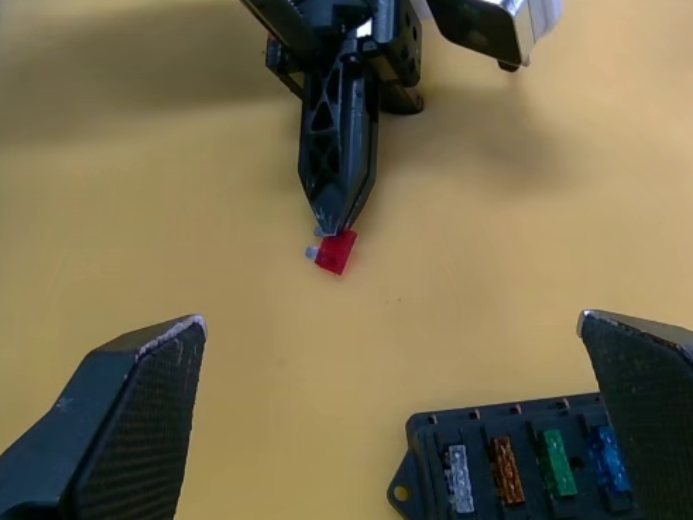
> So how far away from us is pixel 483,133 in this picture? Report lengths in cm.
26 centimetres.
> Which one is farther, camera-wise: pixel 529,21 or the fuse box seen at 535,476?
Pixel 529,21.
